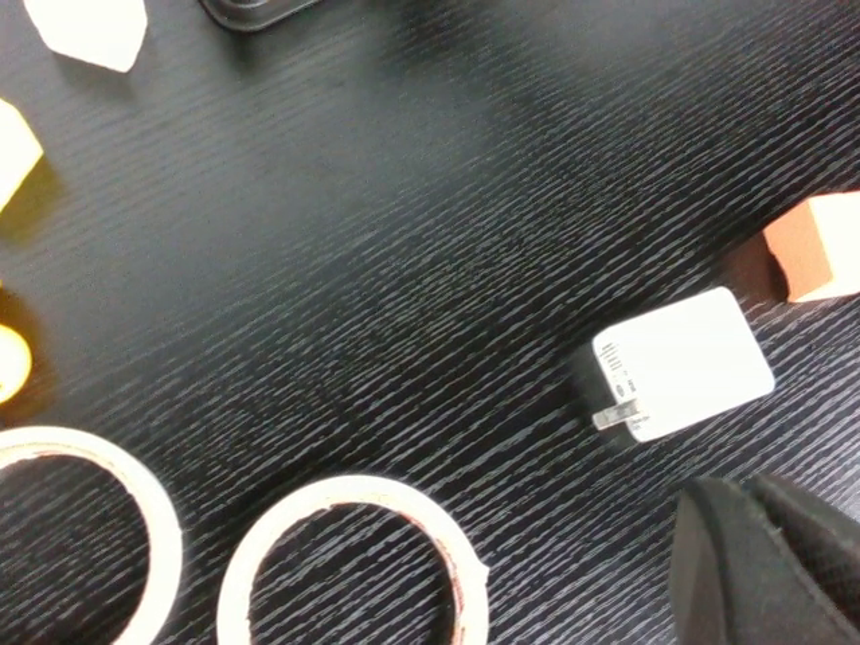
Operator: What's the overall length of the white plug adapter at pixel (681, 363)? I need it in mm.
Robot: 71 millimetres
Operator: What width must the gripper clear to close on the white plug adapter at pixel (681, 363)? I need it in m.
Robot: 0.047 metres
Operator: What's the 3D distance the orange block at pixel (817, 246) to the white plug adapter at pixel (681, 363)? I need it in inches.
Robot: 3.2 inches
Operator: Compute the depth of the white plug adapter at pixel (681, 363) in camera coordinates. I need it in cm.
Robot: 31.6 centimetres
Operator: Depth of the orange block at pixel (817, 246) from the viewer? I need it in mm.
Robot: 338 millimetres
